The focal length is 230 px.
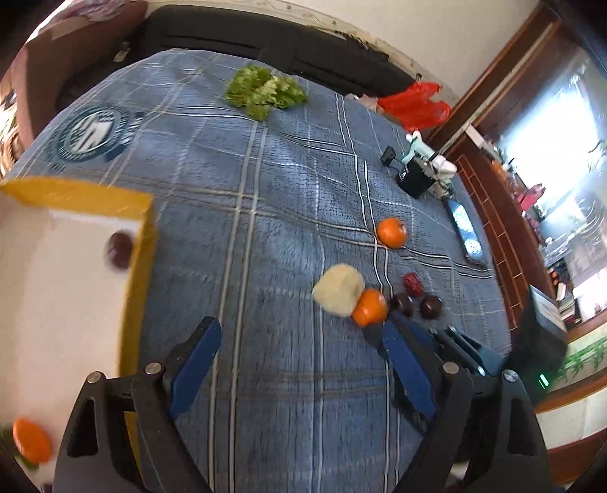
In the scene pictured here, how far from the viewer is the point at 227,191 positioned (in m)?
0.212

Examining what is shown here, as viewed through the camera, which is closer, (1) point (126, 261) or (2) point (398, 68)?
(1) point (126, 261)

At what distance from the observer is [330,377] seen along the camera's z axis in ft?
0.559

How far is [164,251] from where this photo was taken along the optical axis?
165mm

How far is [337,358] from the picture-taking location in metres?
0.181

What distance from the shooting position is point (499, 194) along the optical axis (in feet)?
2.501

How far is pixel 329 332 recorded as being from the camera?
0.190 m

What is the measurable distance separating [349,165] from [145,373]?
1.077ft

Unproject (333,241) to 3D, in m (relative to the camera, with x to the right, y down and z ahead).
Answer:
(0.032, -0.014, 0.238)

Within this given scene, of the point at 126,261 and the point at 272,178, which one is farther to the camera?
the point at 272,178

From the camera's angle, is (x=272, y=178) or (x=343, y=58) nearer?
(x=272, y=178)

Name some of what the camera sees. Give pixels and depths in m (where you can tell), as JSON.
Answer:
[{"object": "orange", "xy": [32, 440]}, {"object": "plum", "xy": [120, 245], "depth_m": 0.128}, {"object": "yellow tray", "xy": [139, 266], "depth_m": 0.124}]

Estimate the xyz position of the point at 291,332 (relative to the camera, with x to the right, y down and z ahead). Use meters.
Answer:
(-0.008, 0.061, 0.178)

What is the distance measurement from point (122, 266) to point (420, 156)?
1.426 ft

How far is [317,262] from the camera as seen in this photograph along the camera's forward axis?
0.703 feet

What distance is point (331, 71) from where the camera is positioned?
0.999 m

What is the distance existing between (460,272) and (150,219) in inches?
16.05

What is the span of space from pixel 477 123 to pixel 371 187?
4.275 ft
